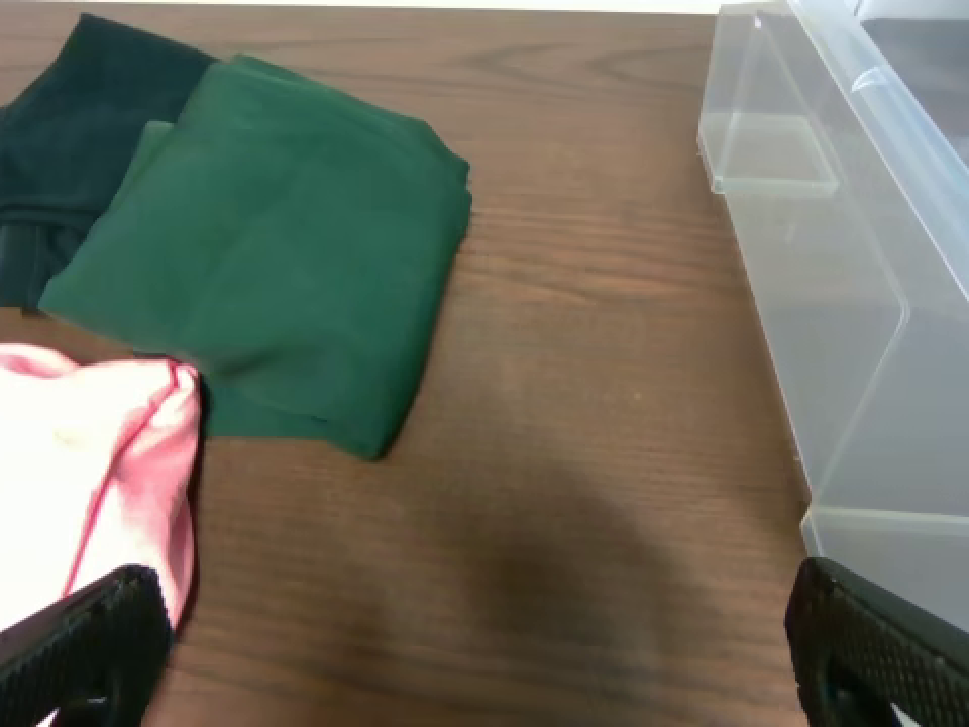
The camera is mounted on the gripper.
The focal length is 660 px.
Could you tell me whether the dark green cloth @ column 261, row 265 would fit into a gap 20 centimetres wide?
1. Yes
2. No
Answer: 1. Yes
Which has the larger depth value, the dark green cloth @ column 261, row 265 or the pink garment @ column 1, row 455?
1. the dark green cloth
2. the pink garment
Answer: 1. the dark green cloth
